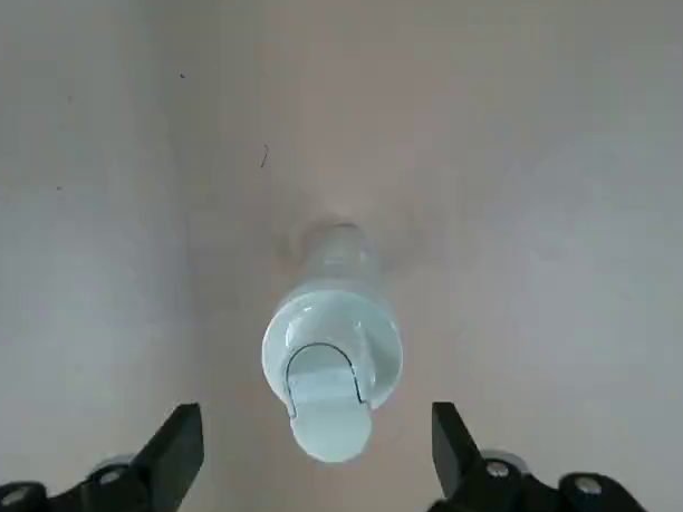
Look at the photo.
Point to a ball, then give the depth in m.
This image doesn't seem to have a ball in it.

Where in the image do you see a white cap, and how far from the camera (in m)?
(330, 374), 0.149 m

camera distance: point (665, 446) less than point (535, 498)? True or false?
false

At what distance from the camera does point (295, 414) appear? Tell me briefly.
Measured from the camera, point (295, 414) is 0.153 m away.

